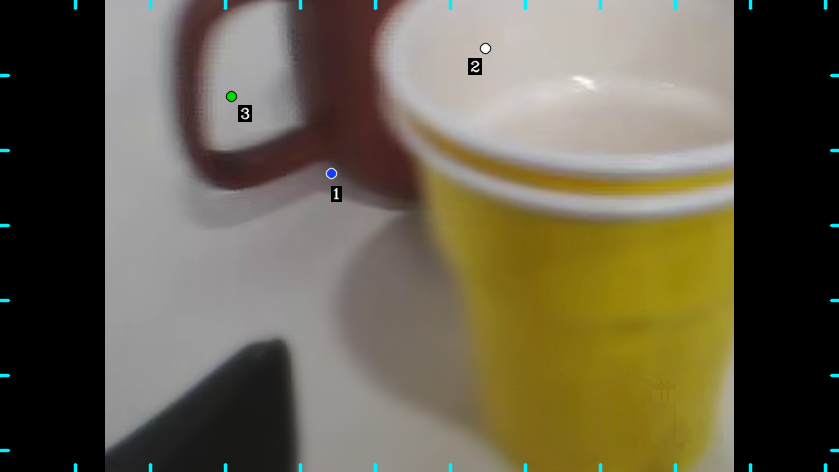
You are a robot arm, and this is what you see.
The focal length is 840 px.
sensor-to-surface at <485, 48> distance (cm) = 14.9
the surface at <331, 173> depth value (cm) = 24.4
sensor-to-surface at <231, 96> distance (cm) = 29.1
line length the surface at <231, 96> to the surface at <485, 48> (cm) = 16.1
